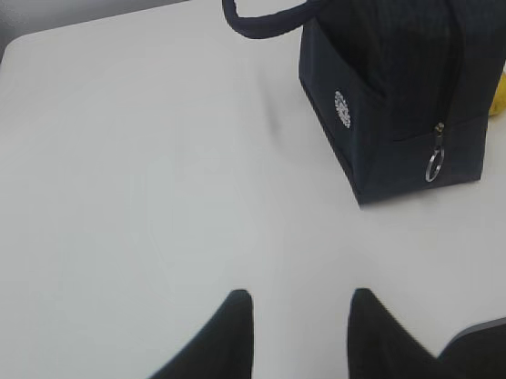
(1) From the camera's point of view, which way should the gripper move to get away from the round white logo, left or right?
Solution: left
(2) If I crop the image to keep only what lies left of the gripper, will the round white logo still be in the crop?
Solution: no
